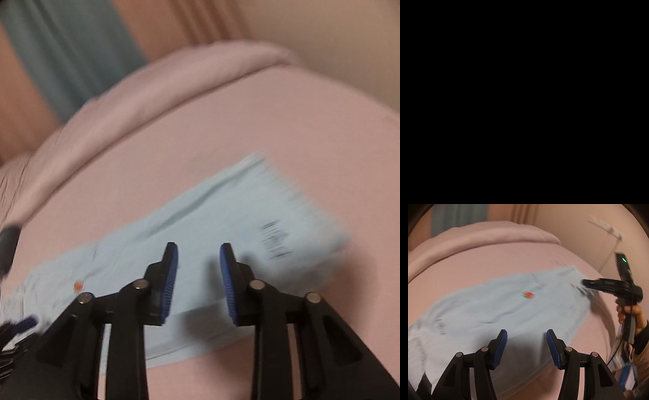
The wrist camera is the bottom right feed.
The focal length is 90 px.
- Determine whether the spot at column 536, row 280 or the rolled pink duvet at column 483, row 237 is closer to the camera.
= spot at column 536, row 280
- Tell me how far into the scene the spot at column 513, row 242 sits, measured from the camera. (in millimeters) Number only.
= 370
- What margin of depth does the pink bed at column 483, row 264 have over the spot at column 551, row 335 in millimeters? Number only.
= 112
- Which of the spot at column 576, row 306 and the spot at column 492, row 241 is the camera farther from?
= spot at column 492, row 241
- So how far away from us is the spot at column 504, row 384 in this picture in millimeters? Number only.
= 81
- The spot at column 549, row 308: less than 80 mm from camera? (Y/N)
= N
